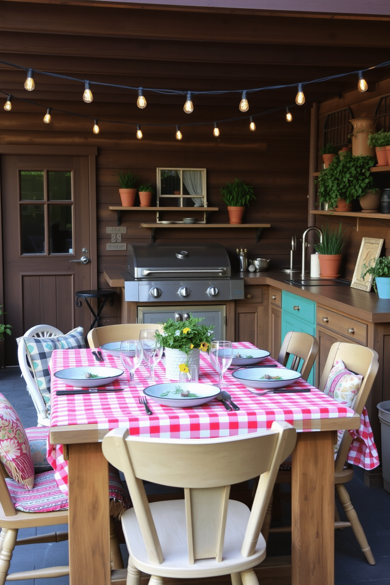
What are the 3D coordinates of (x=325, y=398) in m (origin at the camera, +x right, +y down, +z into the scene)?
(0.43, 0.35, 1.97)

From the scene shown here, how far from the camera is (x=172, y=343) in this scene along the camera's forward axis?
2.19 metres

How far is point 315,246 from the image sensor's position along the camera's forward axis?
4.74 meters

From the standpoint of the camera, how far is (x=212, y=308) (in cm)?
469

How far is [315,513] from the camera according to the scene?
184 centimetres

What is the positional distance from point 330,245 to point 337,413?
289 centimetres

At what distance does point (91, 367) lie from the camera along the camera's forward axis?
7.50 ft

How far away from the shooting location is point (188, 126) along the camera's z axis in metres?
5.31

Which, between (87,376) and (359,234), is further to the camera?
(359,234)

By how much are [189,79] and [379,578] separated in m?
3.55

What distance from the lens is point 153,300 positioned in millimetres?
4516

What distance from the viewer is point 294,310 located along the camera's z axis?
13.9ft

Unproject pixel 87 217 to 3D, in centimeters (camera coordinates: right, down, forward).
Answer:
(-96, -67, 534)

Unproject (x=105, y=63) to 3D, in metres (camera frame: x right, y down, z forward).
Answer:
(-0.60, -1.53, 4.02)

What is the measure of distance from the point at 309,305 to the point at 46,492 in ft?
7.89

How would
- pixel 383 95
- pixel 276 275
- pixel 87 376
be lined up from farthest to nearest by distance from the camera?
pixel 276 275, pixel 383 95, pixel 87 376

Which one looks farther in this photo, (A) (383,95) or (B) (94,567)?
(A) (383,95)

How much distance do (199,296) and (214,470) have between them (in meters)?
3.20

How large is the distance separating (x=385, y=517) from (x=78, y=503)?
162 cm

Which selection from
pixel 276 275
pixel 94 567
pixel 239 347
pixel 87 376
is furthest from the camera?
pixel 276 275

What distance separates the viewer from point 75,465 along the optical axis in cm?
172

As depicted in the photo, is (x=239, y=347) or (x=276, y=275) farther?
(x=276, y=275)

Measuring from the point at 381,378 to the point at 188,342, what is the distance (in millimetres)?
1367
